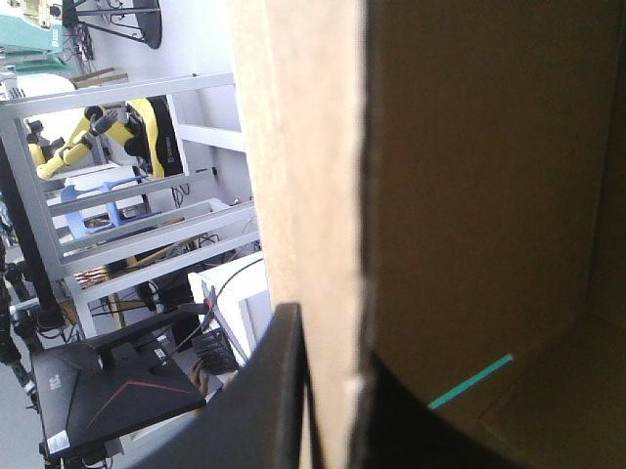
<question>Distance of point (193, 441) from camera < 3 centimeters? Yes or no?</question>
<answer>No</answer>
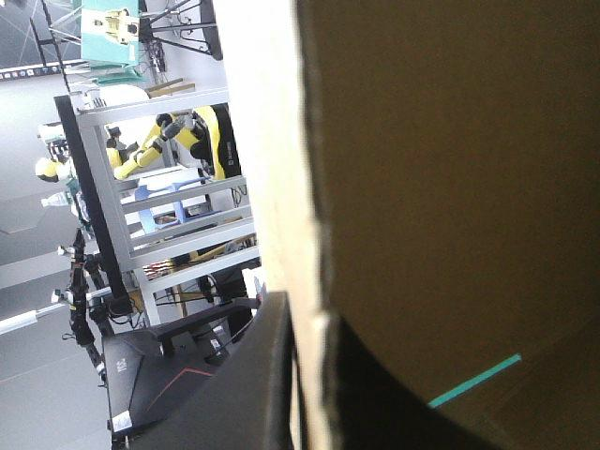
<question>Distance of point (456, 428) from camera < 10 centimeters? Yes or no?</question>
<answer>Yes</answer>
